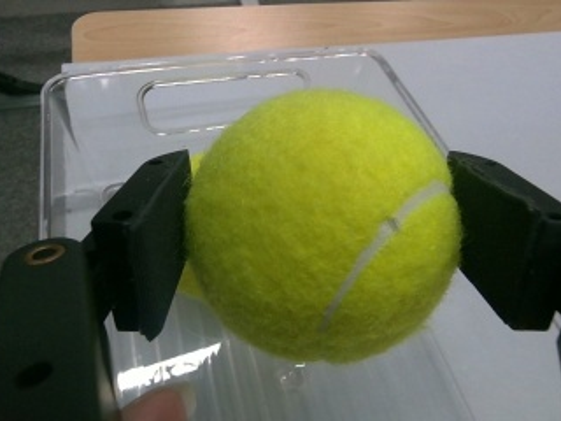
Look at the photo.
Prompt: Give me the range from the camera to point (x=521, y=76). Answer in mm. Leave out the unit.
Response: 335

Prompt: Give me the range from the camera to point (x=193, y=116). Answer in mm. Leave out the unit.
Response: 262

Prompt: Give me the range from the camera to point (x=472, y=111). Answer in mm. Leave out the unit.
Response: 298

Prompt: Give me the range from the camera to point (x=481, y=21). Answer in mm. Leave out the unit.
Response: 423

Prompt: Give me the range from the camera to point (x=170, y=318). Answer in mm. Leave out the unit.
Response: 182

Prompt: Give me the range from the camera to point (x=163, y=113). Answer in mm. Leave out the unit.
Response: 260

